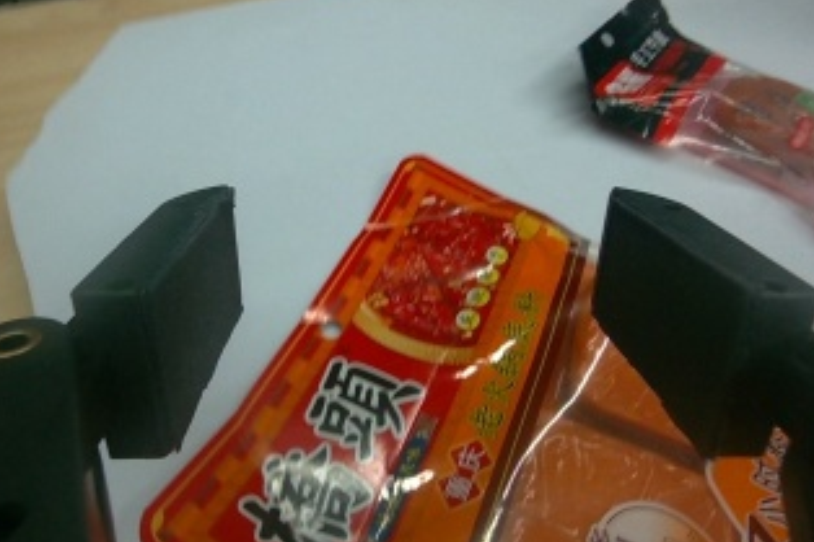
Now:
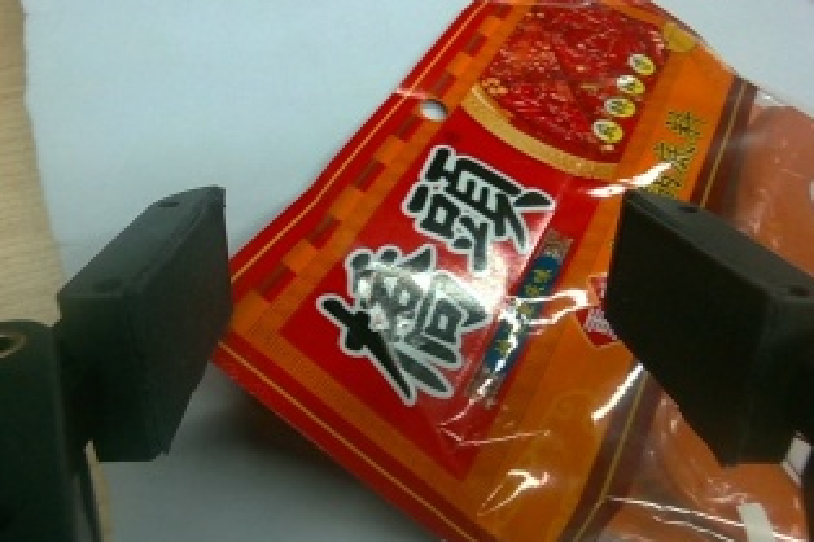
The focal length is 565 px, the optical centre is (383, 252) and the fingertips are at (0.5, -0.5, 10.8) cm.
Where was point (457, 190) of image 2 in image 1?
[348, 394]
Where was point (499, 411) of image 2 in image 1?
out of view
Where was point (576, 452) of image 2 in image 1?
out of view
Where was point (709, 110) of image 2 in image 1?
[547, 286]
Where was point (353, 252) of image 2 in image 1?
[268, 459]
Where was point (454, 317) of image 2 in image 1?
[345, 501]
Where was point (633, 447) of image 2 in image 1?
out of view
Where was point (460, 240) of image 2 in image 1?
[349, 436]
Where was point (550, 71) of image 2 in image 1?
[423, 277]
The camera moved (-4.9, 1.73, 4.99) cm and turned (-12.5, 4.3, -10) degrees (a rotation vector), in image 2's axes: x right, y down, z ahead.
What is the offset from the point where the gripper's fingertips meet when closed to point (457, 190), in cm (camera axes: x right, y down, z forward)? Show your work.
Same point in image 1: (348, 394)
Lens distortion: small
Without the rotation = (348, 394) rotated by (12.5, -4.3, 10) degrees = (294, 257)
Parallax in x = 294 - 457 = -163 px
Pixels from centre = 294 - 383 = -89 px
Depth = (focal length * move right - pixels from centre * move ahead) / parallax = (565 * (-4.9) - (-89) * 4.99) / (-163) = (-2768.5 - (-444.11)) / (-163) = -2324.39 / (-163) = 14.3 cm
Right of the camera = (x - centre x) * depth / focal length = (457 - 383) * 14.3 / 565 = 1.9 cm
Down from the camera = (y - centre y) * depth / focal length = (190 - 252) * 14.3 / 565 = -1.6 cm
From the fingertips = (right, down, depth) - fingertips = (1.9, -1.6, 14.3) - (0.5, -0.5, 10.8) = (1.4, -1.1, 3.5) cm
Between the fingers? no
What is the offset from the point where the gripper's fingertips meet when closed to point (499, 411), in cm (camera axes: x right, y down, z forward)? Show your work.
Same point in image 1: out of view, so can't triangulate
Depth by eye ≈ 11.7 cm
Right of the camera = (x - centre x) * depth / focal length = (499 - 383) * 11.7 / 565 = 2.4 cm
Down from the camera = (y - centre y) * depth / focal length = (411 - 252) * 11.7 / 565 = 3.3 cm
From the fingertips = (right, down, depth) - fingertips = (2.4, 3.3, 11.7) - (0.5, -0.5, 10.8) = (1.9, 3.8, 0.9) cm
Between the fingers? no
